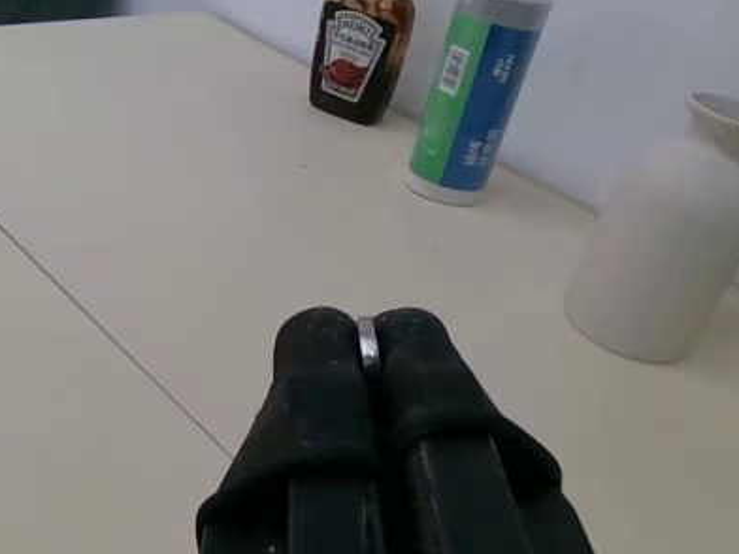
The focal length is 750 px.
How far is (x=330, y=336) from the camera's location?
0.297 ft

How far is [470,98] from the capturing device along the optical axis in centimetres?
50.4

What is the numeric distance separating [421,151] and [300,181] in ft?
0.291

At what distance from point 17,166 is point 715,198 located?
39.4 cm

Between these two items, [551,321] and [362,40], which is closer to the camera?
[551,321]

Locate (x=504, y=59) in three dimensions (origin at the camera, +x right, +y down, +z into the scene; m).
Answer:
(0.085, -0.139, 0.490)

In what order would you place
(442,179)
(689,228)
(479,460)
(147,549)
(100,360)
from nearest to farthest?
1. (479,460)
2. (147,549)
3. (100,360)
4. (689,228)
5. (442,179)

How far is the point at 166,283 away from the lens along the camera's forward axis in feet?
1.270

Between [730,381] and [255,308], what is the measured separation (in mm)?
272

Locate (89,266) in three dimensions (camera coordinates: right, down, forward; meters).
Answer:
(-0.148, -0.005, 0.382)

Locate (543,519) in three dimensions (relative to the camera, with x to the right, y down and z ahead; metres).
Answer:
(0.015, 0.021, 0.067)

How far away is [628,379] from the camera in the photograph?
0.423m

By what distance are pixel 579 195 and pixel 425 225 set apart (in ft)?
0.517

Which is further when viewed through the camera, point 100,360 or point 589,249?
point 589,249

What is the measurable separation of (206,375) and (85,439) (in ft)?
0.216

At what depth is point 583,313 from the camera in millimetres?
445

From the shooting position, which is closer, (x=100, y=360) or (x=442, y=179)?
(x=100, y=360)

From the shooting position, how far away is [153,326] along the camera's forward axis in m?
0.357

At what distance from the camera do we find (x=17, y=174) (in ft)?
1.439

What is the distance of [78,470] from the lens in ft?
0.905

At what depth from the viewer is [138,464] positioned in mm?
287

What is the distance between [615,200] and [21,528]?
0.333 metres

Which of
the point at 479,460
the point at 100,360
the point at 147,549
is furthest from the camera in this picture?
the point at 100,360
